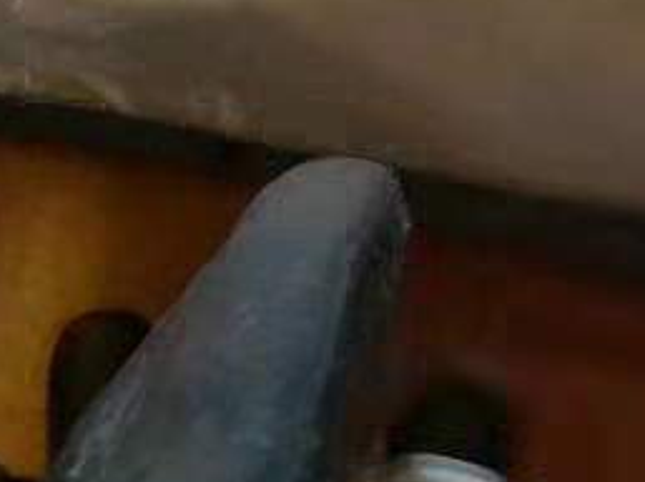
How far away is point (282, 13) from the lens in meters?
0.296

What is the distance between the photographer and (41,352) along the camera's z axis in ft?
2.434

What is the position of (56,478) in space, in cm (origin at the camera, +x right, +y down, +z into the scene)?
(-1.5, 1.3, 6.3)

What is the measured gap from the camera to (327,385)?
65 mm

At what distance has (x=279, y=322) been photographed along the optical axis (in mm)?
68

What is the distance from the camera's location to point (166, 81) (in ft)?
1.176

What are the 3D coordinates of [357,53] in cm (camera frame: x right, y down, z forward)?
(1.0, -5.7, 30.5)

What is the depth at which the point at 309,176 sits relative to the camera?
0.287 ft

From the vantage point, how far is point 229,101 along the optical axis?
0.364 m

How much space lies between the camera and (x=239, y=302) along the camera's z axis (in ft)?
0.229

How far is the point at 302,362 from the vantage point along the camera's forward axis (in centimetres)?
6.5

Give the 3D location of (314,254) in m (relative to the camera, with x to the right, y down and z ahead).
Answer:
(0.000, 0.001, 0.075)
